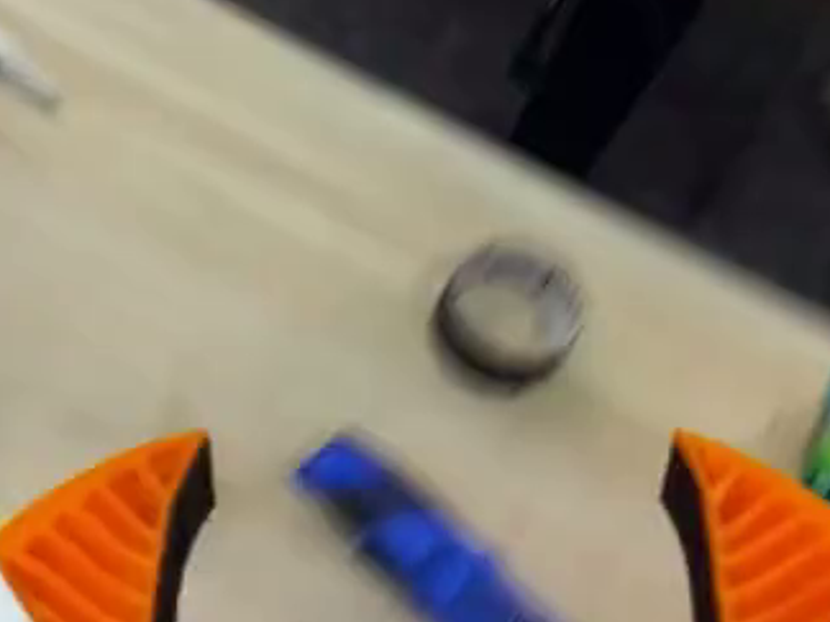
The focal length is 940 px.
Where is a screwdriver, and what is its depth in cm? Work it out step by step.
Location: (441, 579)
Opposite edges: (423, 616), (490, 553)
Apparent size = √((490 - 423)² + (616 - 553)²) = 92 px
Actual size ≈ 5.3 cm
Distance from the camera = focal length × actual size / apparent size = 940 × 5.3 / 92 = 54.2 cm
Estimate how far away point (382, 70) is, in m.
1.848
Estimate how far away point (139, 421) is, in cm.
53.2
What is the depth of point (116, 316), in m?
0.552
